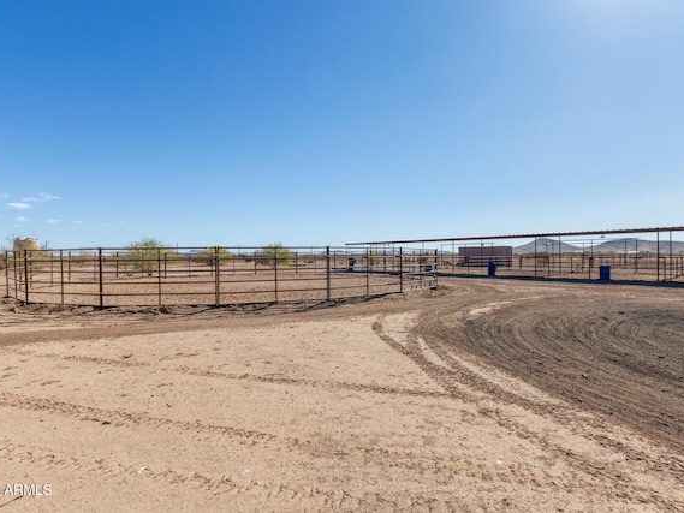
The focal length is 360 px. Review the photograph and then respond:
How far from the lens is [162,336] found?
763 centimetres

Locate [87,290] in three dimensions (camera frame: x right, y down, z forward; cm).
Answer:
(-1093, 147, 1593)

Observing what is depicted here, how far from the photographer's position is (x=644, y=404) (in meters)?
4.04

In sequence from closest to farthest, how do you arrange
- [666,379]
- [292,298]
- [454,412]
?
[454,412] < [666,379] < [292,298]

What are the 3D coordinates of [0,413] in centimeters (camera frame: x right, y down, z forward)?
(-367, 170, 402)

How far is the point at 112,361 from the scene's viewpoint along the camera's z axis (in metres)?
6.02

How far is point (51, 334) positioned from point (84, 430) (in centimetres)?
566

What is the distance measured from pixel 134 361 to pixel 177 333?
1.96m

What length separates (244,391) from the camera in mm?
4659

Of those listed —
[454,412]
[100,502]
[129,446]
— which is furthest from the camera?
[454,412]

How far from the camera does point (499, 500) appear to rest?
8.19 ft

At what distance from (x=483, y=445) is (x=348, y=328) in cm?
538

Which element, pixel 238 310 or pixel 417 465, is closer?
pixel 417 465

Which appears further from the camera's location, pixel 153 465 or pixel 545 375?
pixel 545 375

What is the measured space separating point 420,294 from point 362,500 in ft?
40.8

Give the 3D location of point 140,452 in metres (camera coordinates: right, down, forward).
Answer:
(-1.75, 1.70, 3.20)

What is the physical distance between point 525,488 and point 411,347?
419 cm

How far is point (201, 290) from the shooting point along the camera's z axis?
615 inches

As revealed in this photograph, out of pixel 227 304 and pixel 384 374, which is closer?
pixel 384 374

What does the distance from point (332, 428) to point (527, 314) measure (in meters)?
8.18

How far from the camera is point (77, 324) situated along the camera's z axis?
9.10 meters

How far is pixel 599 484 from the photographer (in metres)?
2.63

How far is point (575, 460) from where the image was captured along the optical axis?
2.95 m
